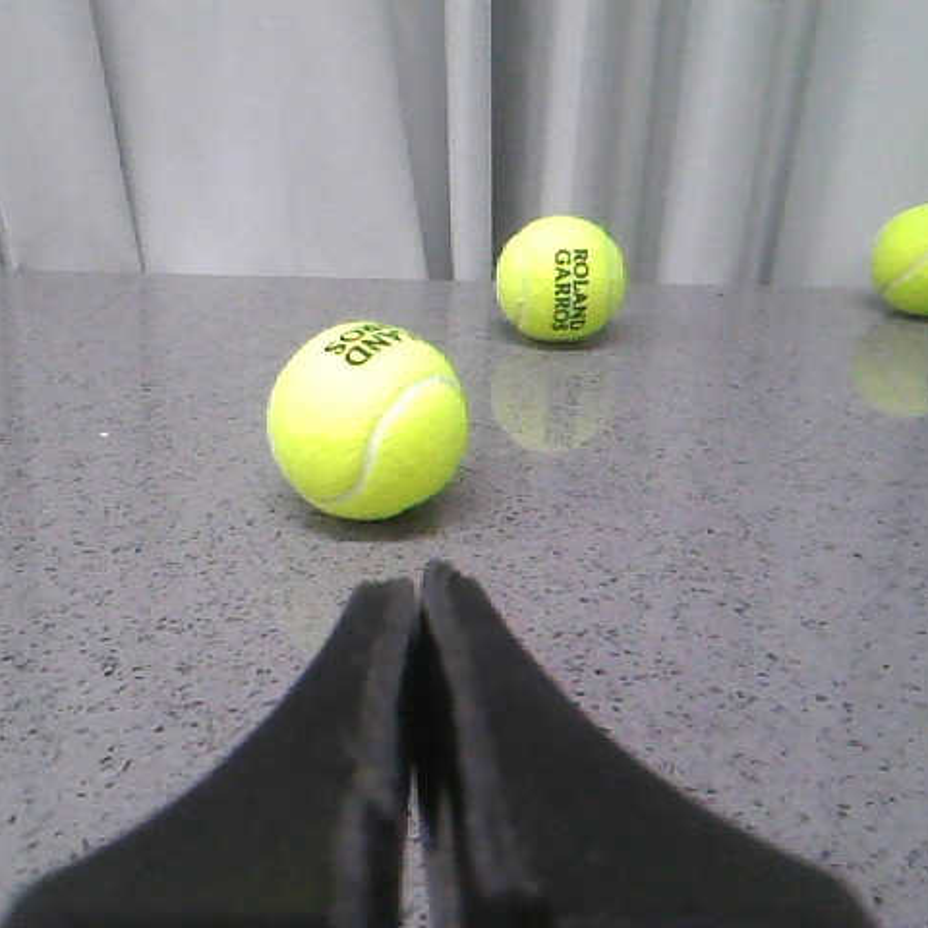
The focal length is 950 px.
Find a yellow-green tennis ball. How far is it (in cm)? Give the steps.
Location: (368, 424)
Edges: (323, 331), (411, 508)
Apparent span = √((411 - 323)² + (508 - 331)²) = 198 px
Actual span ≈ 6.6 cm
Depth = focal length × actual span / apparent span = 950 × 6.6 / 198 = 31.7 cm
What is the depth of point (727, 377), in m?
0.474
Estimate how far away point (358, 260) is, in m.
0.659
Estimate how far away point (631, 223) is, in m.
0.659
